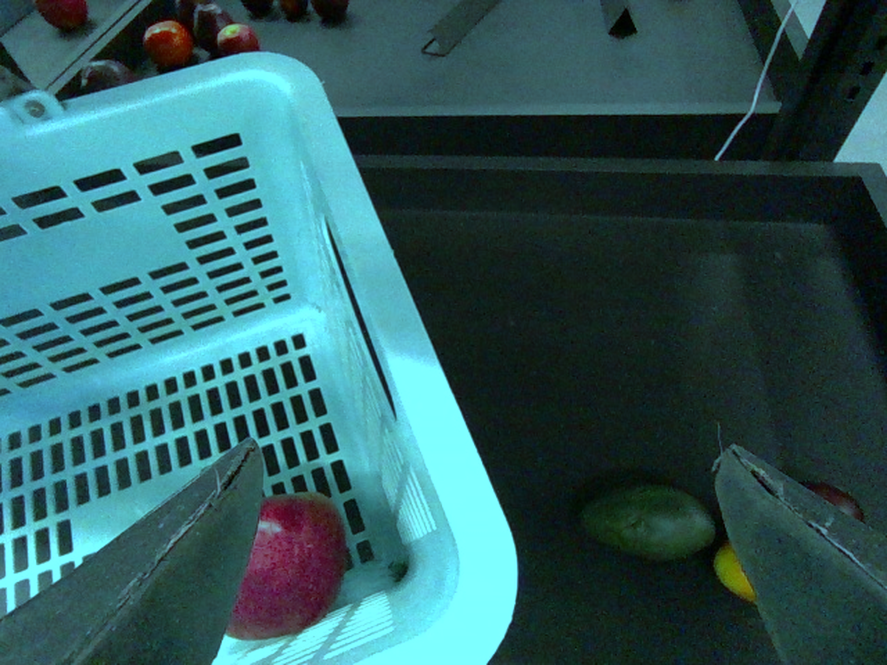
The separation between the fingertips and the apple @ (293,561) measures 8.5 in.
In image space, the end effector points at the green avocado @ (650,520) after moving down.
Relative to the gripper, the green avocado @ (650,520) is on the right.
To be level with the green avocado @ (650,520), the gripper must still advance 8.8 in.
